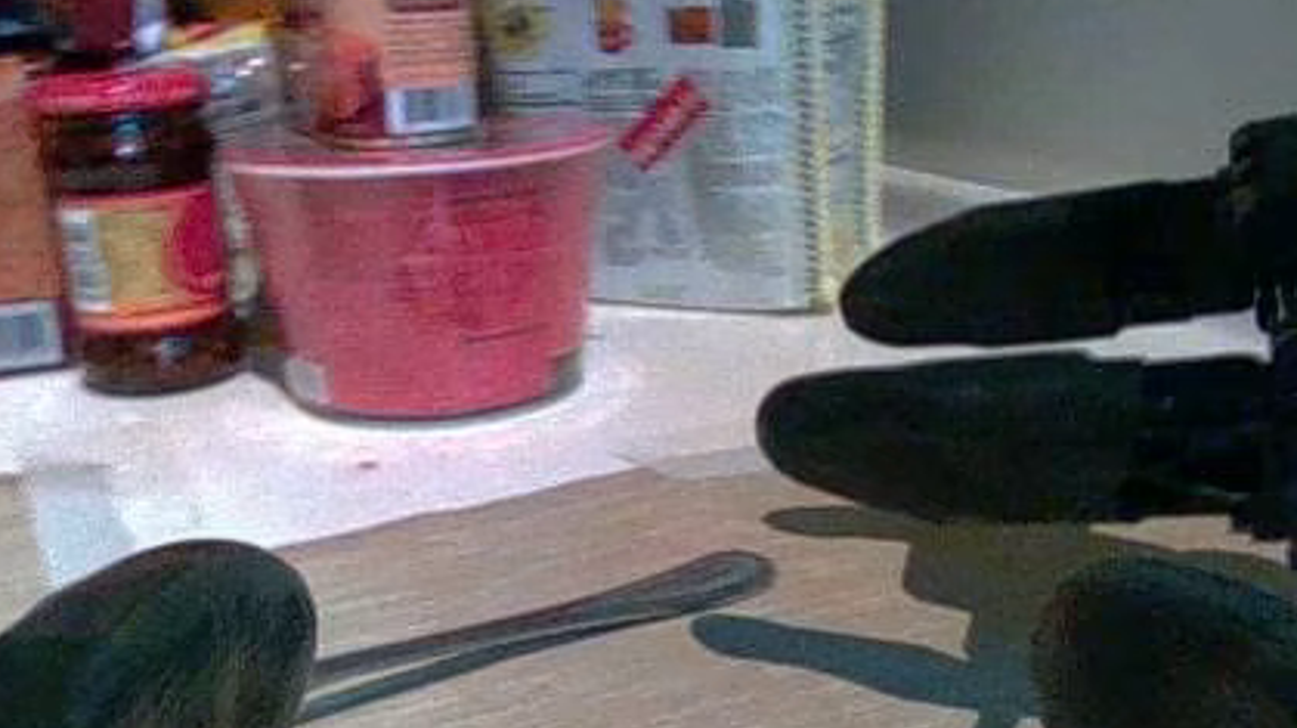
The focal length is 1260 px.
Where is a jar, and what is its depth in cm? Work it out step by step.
Pixel: (128, 140)
Edges: (116, 74), (159, 390)
Size in pixels = sqrt((159 - 116)**2 + (390 - 74)**2) = 319 px
Actual size ~ 10.4 cm
Distance from the camera = focal length * actual size / size in pixels = 1260 * 10.4 / 319 = 41.1 cm
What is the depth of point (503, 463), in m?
0.360
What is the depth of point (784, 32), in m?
0.433
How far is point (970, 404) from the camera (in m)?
0.193
